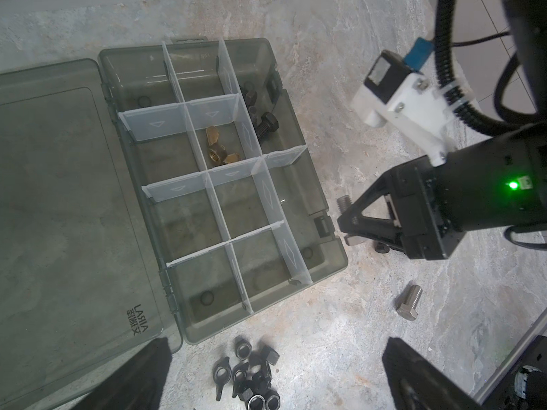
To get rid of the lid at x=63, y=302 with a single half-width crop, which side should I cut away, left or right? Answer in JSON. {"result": "left"}
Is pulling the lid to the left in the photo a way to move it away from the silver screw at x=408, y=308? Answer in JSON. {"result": "yes"}
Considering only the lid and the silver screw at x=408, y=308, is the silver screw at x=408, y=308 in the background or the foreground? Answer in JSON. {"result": "the background"}
